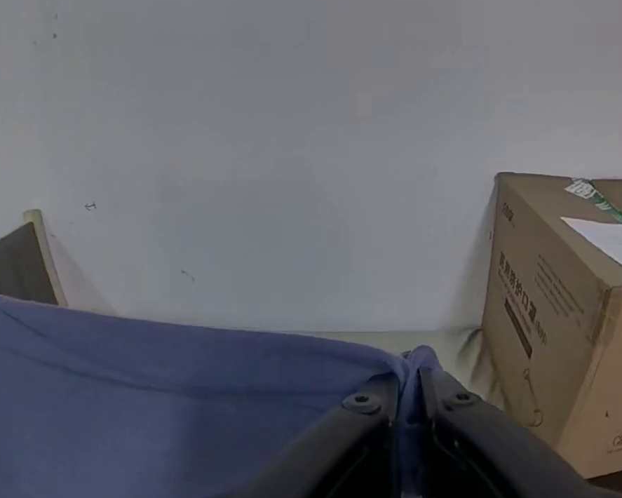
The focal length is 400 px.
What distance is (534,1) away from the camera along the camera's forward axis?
760 mm

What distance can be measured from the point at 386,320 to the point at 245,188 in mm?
577

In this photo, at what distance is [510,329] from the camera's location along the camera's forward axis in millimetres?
832

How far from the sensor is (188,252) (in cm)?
122.7

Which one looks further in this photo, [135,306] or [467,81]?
[135,306]

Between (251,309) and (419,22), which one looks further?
(251,309)

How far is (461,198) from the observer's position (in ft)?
3.39

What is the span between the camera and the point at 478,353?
1.03 meters

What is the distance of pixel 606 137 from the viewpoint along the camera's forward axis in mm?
873

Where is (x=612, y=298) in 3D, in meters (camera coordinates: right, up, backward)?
(0.405, -0.081, -0.435)

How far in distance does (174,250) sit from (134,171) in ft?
0.87

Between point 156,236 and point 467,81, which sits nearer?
point 467,81

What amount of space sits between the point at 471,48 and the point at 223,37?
0.65 m

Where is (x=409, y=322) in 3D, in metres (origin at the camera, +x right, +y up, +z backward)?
(0.301, -0.233, -1.212)

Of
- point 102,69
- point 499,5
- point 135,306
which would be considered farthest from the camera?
point 135,306

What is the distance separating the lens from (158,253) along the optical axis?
4.101 feet

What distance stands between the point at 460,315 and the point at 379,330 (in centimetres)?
26.1

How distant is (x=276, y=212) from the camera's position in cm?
112.7

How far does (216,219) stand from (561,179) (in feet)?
3.23

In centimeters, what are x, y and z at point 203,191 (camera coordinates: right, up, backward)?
(-31.5, 15.7, -113.7)

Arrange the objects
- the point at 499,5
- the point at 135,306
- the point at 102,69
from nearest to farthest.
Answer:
the point at 499,5
the point at 102,69
the point at 135,306

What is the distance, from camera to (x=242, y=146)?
1.06 m

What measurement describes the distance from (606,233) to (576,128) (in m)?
0.49
